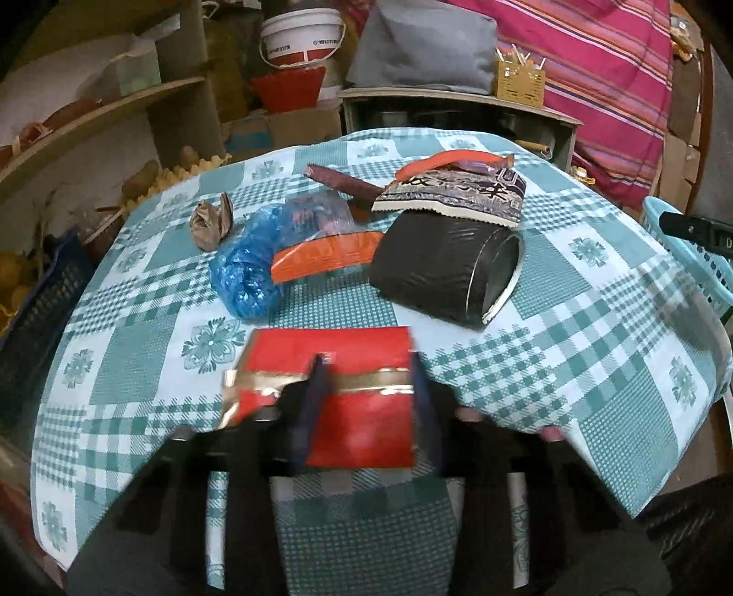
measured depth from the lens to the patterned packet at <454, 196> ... 6 in
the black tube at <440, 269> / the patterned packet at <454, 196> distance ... 2 in
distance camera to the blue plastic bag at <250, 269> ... 6 in
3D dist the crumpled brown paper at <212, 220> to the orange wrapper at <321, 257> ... 5 in
